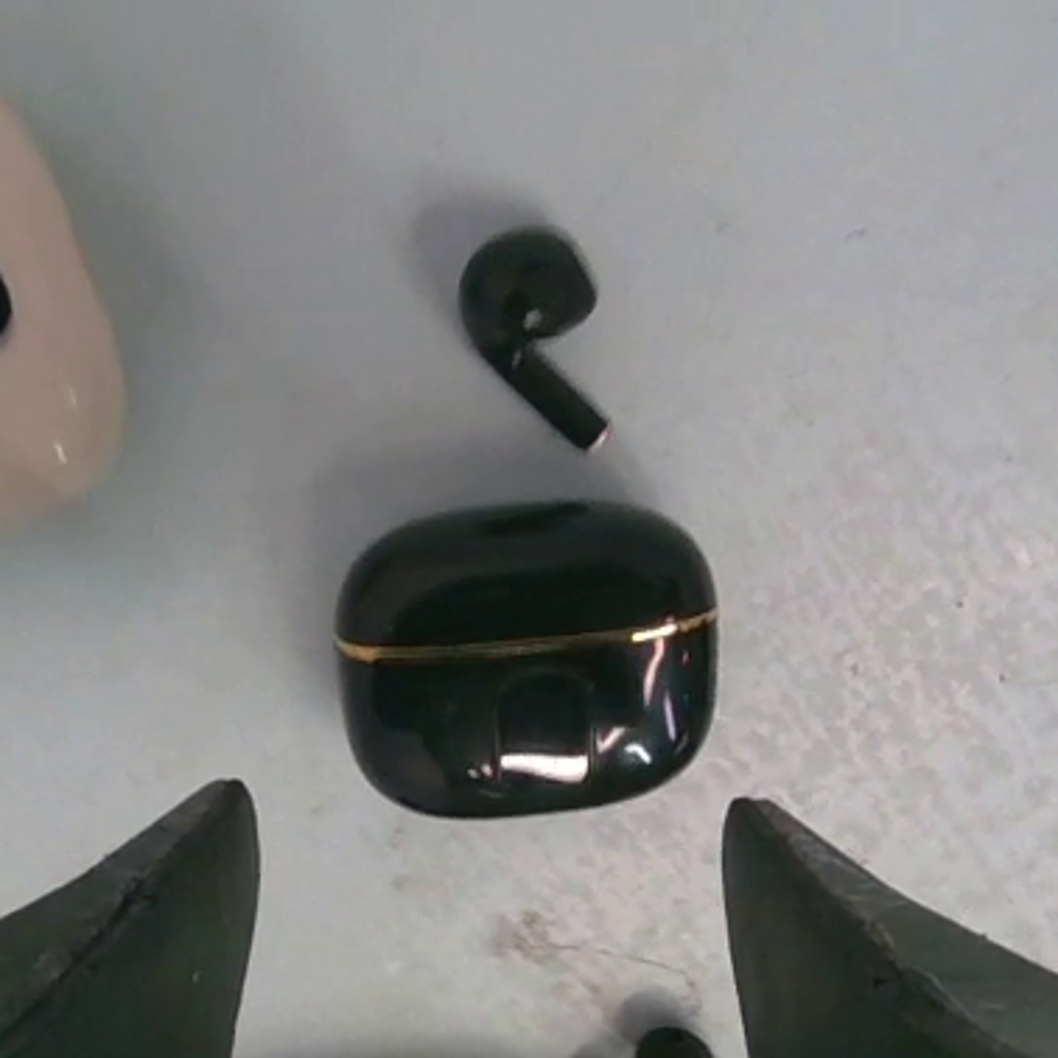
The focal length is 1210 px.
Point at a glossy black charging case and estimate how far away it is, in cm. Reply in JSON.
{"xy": [527, 631], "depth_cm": 15.6}
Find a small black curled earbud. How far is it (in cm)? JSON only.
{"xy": [527, 292], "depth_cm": 15.5}
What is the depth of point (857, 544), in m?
0.184
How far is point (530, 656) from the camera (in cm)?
15.7
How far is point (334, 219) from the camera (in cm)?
15.8
